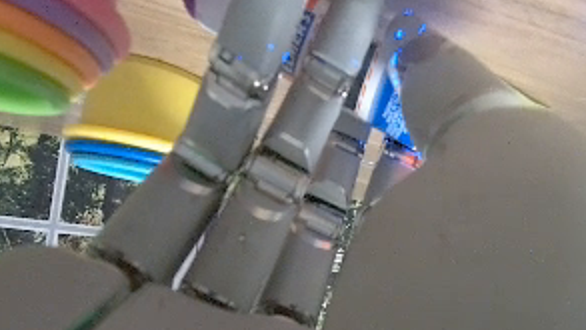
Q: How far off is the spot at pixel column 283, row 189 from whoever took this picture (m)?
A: Close to 0.108 m.
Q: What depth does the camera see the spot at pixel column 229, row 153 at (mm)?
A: The spot at pixel column 229, row 153 sits about 106 mm away.
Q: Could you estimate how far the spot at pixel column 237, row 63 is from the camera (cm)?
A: 10.3 cm or so.
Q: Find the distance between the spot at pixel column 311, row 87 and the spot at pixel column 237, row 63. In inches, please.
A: About 0.7 in apart.
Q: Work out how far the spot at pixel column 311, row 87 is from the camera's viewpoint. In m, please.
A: 0.111 m or so.
